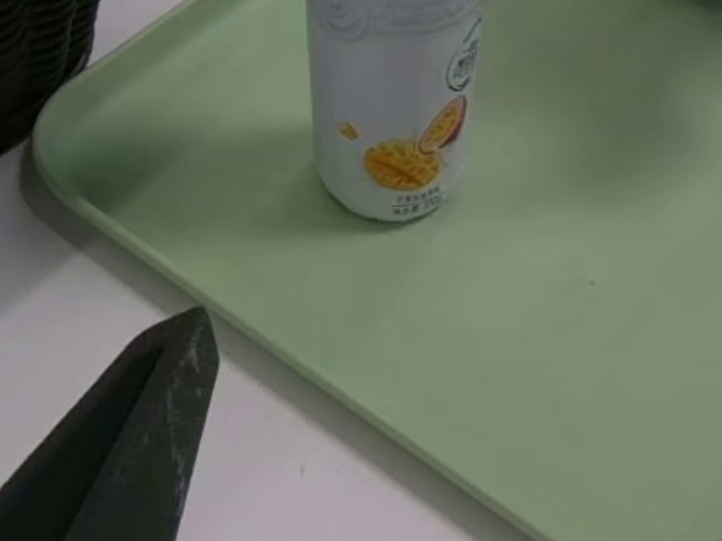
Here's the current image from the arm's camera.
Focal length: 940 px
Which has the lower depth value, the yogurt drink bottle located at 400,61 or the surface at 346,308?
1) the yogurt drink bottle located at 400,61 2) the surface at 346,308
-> 1
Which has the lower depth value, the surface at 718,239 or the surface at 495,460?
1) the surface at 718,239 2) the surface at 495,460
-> 2
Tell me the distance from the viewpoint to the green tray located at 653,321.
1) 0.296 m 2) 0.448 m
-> 1
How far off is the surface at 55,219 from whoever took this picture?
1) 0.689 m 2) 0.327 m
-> 2
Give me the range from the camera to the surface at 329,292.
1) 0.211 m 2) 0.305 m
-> 2
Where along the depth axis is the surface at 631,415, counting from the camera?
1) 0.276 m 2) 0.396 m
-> 1
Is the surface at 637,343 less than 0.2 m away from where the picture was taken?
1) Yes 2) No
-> 2
